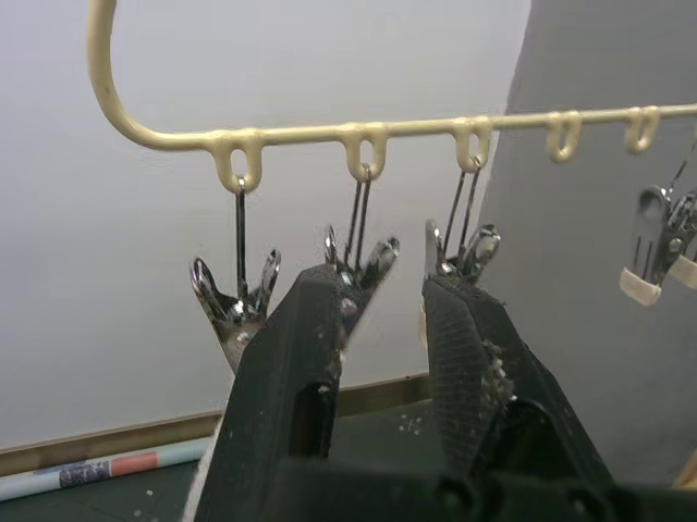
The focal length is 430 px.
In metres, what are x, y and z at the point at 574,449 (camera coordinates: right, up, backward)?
(0.033, -0.027, -0.061)

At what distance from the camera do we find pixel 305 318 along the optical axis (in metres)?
0.075

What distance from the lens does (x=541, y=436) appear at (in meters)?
0.063

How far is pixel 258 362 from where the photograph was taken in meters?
0.069

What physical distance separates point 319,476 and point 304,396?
14 millimetres

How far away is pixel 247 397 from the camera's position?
0.063 metres

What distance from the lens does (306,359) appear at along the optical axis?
0.067 metres

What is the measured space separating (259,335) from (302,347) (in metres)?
0.011

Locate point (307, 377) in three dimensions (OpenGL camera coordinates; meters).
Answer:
(-0.006, -0.017, -0.064)

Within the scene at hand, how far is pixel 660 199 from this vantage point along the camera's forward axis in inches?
8.33

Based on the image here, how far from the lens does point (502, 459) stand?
0.214 feet

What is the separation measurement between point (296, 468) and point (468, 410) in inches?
1.28

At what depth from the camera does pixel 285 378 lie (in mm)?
63

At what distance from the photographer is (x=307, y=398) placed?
2.45 inches

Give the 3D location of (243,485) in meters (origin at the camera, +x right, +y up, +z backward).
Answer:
(-0.013, -0.028, -0.052)

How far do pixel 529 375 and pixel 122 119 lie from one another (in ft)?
0.415
